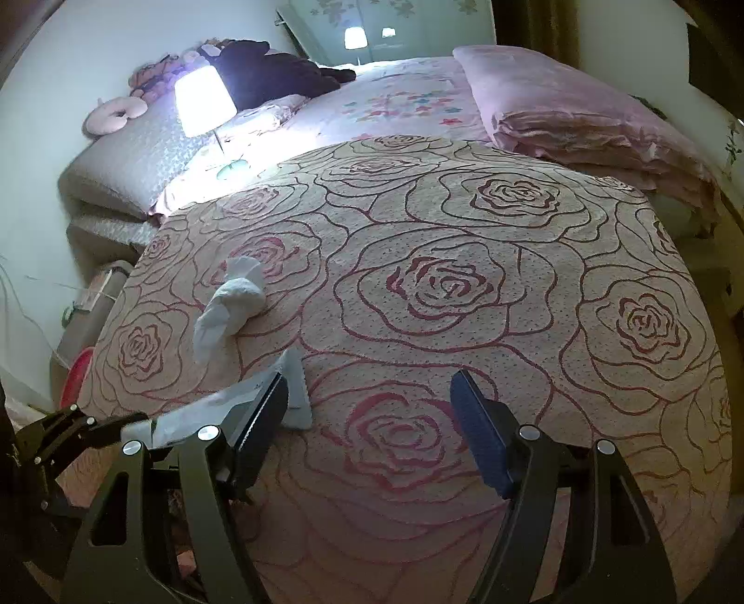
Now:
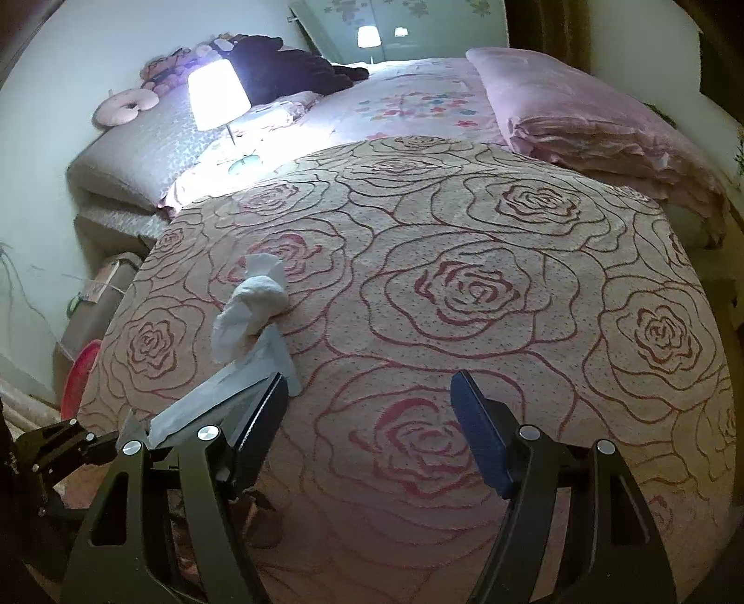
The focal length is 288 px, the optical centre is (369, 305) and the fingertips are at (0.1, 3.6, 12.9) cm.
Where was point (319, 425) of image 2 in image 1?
[293, 420]
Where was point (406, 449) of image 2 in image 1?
[377, 443]
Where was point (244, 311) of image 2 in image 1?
[223, 313]
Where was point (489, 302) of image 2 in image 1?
[461, 296]
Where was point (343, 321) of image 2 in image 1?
[317, 320]
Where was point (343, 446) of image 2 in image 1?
[316, 440]
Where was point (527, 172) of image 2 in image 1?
[505, 166]
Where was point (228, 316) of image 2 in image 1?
[207, 318]
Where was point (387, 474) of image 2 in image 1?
[359, 468]
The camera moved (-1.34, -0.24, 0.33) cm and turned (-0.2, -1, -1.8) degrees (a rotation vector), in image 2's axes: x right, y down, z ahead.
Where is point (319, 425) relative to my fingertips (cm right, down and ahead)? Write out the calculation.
Same point in image 1: (293, 420)
Lens distortion: too large to triangulate
Estimated depth ~ 13.7 cm
Right of the camera ~ -2.6 cm
Down from the camera ~ 6.1 cm
Offset = (right, down, depth) - fingertips = (-2.6, 6.1, 13.7) - (0.1, 3.6, 12.9) = (-2.7, 2.5, 0.8) cm
Between the fingers? no
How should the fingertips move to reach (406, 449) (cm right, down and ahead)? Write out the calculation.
Same point in image 1: (377, 443)
Lens distortion: too large to triangulate
Estimated depth ~ 12.4 cm
Right of the camera ~ 1.8 cm
Down from the camera ~ 6.8 cm
Offset = (right, down, depth) - fingertips = (1.8, 6.8, 12.4) - (0.1, 3.6, 12.9) = (1.7, 3.2, -0.5) cm
Between the fingers? no
